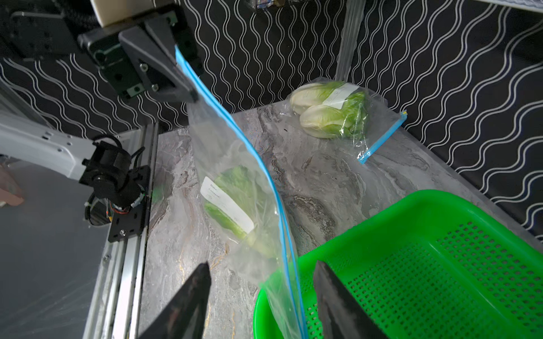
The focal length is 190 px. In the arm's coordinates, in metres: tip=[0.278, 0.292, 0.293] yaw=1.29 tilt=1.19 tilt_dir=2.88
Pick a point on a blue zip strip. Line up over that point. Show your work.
Blue zip strip: at (183, 65)
Going straight down, the gripper lands at: (273, 318)
Error right in the picture: about -0.067 m
Error up in the picture: about 0.141 m
Picture right, in the arm's axes = (cos(yaw), sin(yaw)) = (cos(1.29), sin(1.29)) = (0.277, 0.961)
Picture up, in the arm's axes = (-sin(yaw), cos(yaw)) = (-0.961, 0.277)
Move = error right * picture right + error up * picture up = -0.067 * (0.277, 0.961) + 0.141 * (-0.961, 0.277) = (-0.154, -0.025) m
Target = tip + move = (0.278, 0.292) + (-0.154, -0.025) = (0.124, 0.267) m
Length of the move = sqrt((-0.154)^2 + (-0.025)^2) = 0.156 m
Lined up before moving (within 0.02 m)? 0.156 >= 0.02, so no
